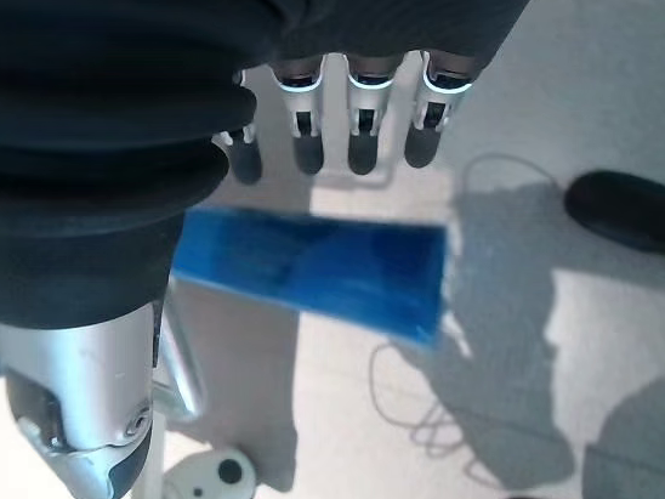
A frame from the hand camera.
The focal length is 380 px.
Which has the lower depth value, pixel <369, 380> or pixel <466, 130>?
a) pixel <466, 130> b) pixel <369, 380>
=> a)
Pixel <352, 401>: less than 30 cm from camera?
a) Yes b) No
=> b)
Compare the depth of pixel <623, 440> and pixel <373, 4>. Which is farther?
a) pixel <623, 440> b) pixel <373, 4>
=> a)
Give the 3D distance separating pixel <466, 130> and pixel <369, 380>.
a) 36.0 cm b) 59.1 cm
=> a)
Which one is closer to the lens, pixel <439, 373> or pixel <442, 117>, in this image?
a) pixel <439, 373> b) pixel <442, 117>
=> b)
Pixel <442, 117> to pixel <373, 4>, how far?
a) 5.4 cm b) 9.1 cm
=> b)
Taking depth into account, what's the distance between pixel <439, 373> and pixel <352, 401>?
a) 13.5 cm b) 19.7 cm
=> a)
